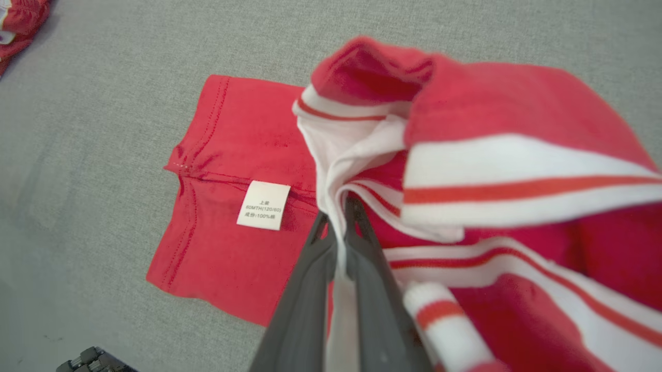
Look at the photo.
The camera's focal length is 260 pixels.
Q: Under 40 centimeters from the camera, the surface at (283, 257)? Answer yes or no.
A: yes
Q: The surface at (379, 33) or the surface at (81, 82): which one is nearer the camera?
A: the surface at (379, 33)
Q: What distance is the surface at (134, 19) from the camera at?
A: approximately 24.9 centimeters
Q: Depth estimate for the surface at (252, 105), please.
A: approximately 19.4 centimeters
